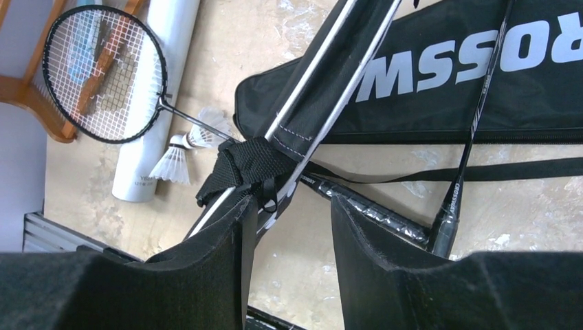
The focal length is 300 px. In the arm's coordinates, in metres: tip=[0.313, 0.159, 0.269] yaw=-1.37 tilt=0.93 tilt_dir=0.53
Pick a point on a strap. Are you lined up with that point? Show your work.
Strap: pixel (562, 168)
Where the gripper would land if lowered vertically: (375, 174)
Error right in the picture ~ 0.194 m
Error up in the picture ~ 0.011 m
Picture right, in the arm's axes = (cos(yaw), sin(yaw)) = (cos(-1.37), sin(-1.37)) = (0.199, -0.980)
Picture up, in the arm's axes = (-sin(yaw), cos(yaw)) = (0.980, 0.199)
Move = error right * picture right + error up * picture up = 0.194 * (0.199, -0.980) + 0.011 * (0.980, 0.199) = (0.049, -0.188) m
Goal = tip + move = (0.313, 0.159) + (0.049, -0.188) = (0.362, -0.029) m
Length of the move = sqrt(0.049**2 + (-0.188)**2) = 0.194 m
Lined up (within 0.02 m)? 0.194 >= 0.02, so no
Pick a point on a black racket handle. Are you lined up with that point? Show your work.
Black racket handle: pixel (401, 226)
Where the gripper would land if lowered vertically: (375, 174)
Error right in the picture ~ 0.035 m
Error up in the picture ~ -0.060 m
Picture right, in the arm's axes = (cos(yaw), sin(yaw)) = (cos(-1.37), sin(-1.37)) = (0.199, -0.980)
Picture up, in the arm's axes = (-sin(yaw), cos(yaw)) = (0.980, 0.199)
Move = error right * picture right + error up * picture up = 0.035 * (0.199, -0.980) + (-0.060) * (0.980, 0.199) = (-0.052, -0.046) m
Goal = tip + move = (0.313, 0.159) + (-0.052, -0.046) = (0.261, 0.113) m
Length of the move = sqrt((-0.052)**2 + (-0.046)**2) = 0.069 m
Lined up (within 0.02 m)? 0.069 >= 0.02, so no
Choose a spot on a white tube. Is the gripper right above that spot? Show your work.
White tube: pixel (170, 14)
Where the gripper would land if lowered vertically: (375, 174)
Error right in the picture ~ -0.279 m
Error up in the picture ~ 0.230 m
Picture right, in the arm's axes = (cos(yaw), sin(yaw)) = (cos(-1.37), sin(-1.37)) = (0.199, -0.980)
Picture up, in the arm's axes = (-sin(yaw), cos(yaw)) = (0.980, 0.199)
Move = error right * picture right + error up * picture up = -0.279 * (0.199, -0.980) + 0.230 * (0.980, 0.199) = (0.170, 0.319) m
Goal = tip + move = (0.313, 0.159) + (0.170, 0.319) = (0.483, 0.478) m
Length of the move = sqrt(0.170**2 + 0.319**2) = 0.361 m
Lined up (within 0.02 m)? 0.361 >= 0.02, so no
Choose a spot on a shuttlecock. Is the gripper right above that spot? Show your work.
Shuttlecock: pixel (170, 168)
Where the gripper would land if lowered vertically: (375, 174)
Error right in the picture ~ -0.303 m
Error up in the picture ~ 0.007 m
Picture right, in the arm's axes = (cos(yaw), sin(yaw)) = (cos(-1.37), sin(-1.37)) = (0.199, -0.980)
Picture up, in the arm's axes = (-sin(yaw), cos(yaw)) = (0.980, 0.199)
Move = error right * picture right + error up * picture up = -0.303 * (0.199, -0.980) + 0.007 * (0.980, 0.199) = (-0.053, 0.298) m
Goal = tip + move = (0.313, 0.159) + (-0.053, 0.298) = (0.260, 0.457) m
Length of the move = sqrt((-0.053)**2 + 0.298**2) = 0.303 m
Lined up (within 0.02 m)? 0.303 >= 0.02, so no
